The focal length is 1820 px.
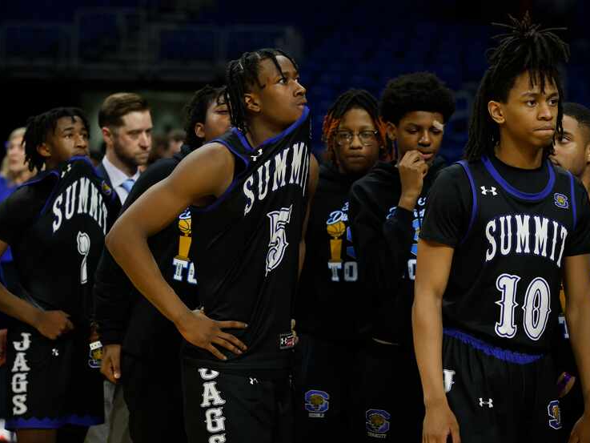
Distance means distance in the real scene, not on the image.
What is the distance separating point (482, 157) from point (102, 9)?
2444cm

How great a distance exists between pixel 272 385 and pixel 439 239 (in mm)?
948

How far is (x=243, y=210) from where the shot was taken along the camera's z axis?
672 cm

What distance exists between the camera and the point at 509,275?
6.24m

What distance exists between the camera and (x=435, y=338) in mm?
6131

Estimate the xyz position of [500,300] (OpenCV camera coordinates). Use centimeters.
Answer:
(70, 27, 623)

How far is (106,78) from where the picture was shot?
2832cm

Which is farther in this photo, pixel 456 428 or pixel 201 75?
pixel 201 75

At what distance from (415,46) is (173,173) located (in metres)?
24.8

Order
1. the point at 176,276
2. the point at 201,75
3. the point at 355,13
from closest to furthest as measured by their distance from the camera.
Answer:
the point at 176,276
the point at 201,75
the point at 355,13

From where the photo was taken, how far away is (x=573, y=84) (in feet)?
89.2

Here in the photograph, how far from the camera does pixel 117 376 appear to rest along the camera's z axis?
28.1 feet

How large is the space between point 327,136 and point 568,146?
5.25 ft

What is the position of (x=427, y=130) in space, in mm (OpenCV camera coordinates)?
(595, -408, 8209)

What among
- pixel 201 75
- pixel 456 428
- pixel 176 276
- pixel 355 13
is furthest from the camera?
pixel 355 13

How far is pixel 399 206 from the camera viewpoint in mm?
7756

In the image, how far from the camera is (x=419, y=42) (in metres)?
31.9

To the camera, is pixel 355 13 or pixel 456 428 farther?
pixel 355 13

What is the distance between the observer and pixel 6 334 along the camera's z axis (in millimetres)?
9544

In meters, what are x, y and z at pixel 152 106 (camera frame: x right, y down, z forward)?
(-2.36, -1.91, 30.16)

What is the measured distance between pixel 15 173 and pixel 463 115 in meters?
8.19

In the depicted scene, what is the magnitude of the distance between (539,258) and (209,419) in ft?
4.32

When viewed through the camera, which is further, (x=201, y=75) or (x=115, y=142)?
(x=201, y=75)
